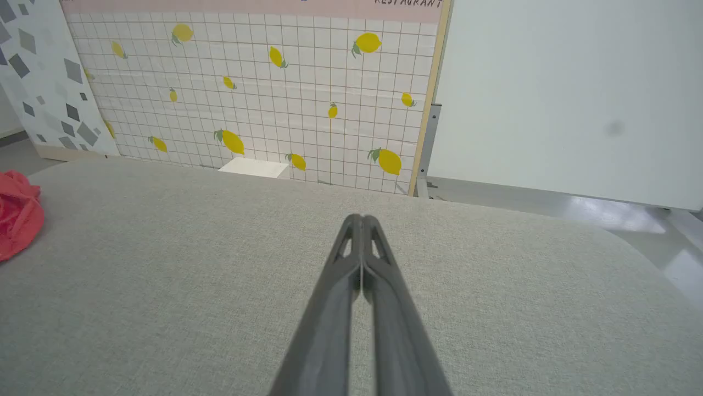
> Which object, the point at x=71, y=338 or the point at x=80, y=22, has more distance to the camera?
point at x=80, y=22
> What's the distance from my viewpoint to the point at x=495, y=221 in meters? Roughly is fine. Leave out the unit.
0.40
> Tell me how much more distant the point at x=56, y=157 is than the point at x=442, y=312. Report lengths in meters. Roughly is fine. Leave out the unit.
0.96
> What depth would a depth sensor at the camera report for the point at x=399, y=192 in meters? Roughly is fine. Leave out the unit.
0.98
> Find the distance between the point at x=71, y=338 and the point at x=399, y=192. Report lengths in meters. Roughly is fine. Leave out the unit.
0.87
> camera to the point at x=71, y=40 distance pls
Report lengths in meters. Roughly is fine. Leave out the unit.
0.90
